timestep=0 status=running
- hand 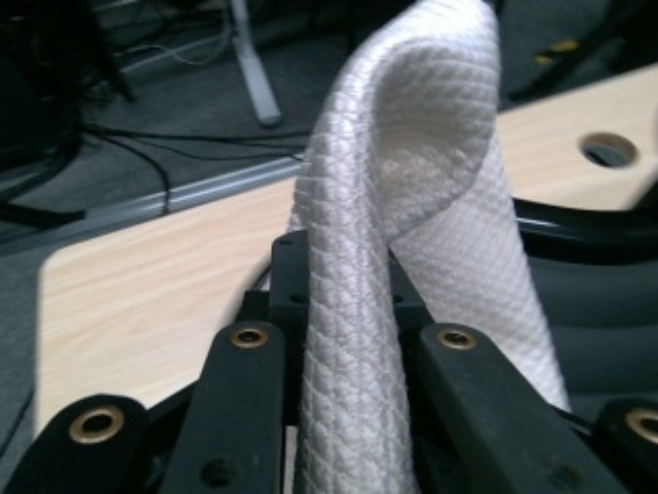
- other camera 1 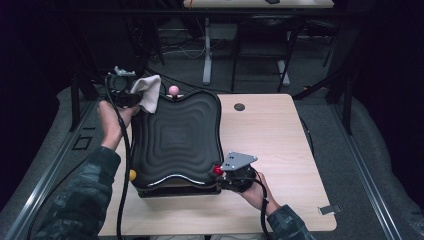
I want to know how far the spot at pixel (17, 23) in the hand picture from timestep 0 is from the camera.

around 4.6 ft

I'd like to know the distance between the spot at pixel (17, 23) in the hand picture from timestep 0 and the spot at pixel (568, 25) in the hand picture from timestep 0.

around 6.1 ft

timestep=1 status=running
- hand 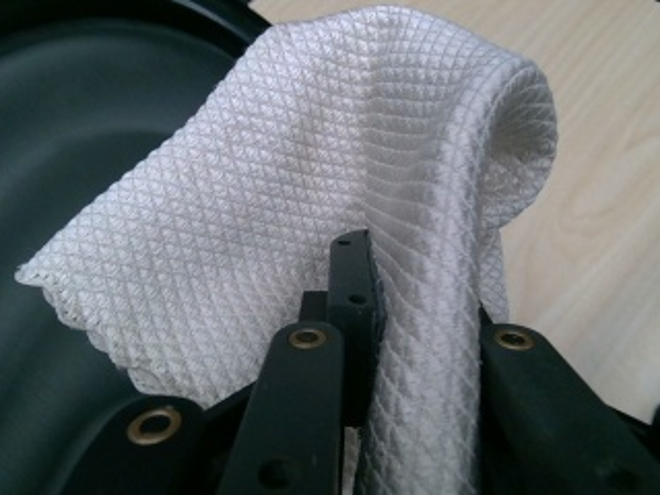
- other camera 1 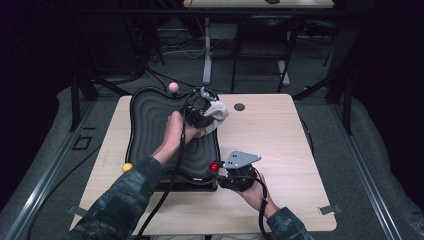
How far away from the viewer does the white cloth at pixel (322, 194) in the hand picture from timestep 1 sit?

around 0.5 ft

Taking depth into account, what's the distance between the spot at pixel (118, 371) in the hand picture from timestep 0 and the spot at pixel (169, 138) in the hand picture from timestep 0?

around 4.0 ft

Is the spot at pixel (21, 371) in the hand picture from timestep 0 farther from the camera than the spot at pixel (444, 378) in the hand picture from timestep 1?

yes

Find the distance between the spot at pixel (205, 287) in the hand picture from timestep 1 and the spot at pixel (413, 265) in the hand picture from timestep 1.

around 0.3 ft

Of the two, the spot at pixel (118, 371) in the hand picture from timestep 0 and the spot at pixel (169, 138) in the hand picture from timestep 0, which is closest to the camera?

the spot at pixel (118, 371) in the hand picture from timestep 0

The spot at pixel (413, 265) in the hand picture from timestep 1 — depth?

around 0.3 ft

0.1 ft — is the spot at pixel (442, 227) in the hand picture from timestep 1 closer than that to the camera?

no

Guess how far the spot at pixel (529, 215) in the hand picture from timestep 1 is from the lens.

around 1.0 ft

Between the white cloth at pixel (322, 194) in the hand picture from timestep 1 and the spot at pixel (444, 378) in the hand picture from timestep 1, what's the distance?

around 0.3 ft

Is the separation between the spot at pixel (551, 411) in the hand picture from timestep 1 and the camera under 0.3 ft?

yes

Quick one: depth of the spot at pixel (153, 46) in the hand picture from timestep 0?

around 5.6 ft

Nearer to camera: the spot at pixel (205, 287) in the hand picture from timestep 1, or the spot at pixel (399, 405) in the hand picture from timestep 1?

the spot at pixel (399, 405) in the hand picture from timestep 1

